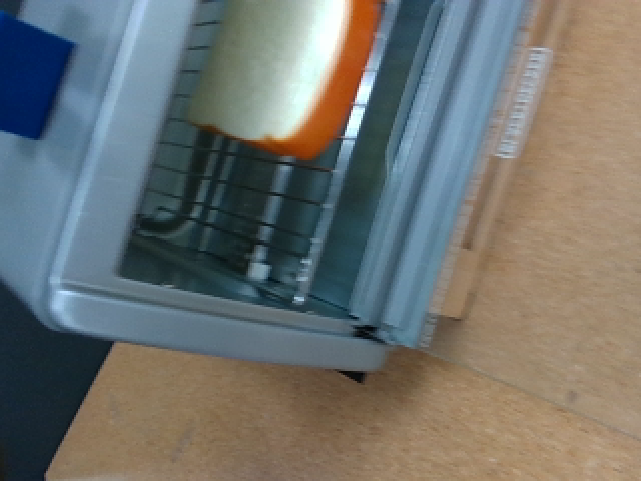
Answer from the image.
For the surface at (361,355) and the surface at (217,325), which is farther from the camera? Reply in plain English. In this photo, of the surface at (361,355) and the surface at (217,325), the more distant one is the surface at (361,355).
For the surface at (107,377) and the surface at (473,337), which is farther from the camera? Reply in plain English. In this photo, of the surface at (107,377) and the surface at (473,337), the more distant one is the surface at (107,377).
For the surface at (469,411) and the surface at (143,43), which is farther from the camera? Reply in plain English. In this photo, of the surface at (469,411) and the surface at (143,43), the more distant one is the surface at (469,411).
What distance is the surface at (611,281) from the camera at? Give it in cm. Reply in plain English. By my estimate, the surface at (611,281) is 33.2 cm from the camera.
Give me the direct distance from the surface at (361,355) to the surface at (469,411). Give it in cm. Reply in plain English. The 3D distance between the surface at (361,355) and the surface at (469,411) comes to 9.1 cm.
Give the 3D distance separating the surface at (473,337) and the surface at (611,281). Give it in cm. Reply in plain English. As the crow flies, the surface at (473,337) to the surface at (611,281) is 9.1 cm.
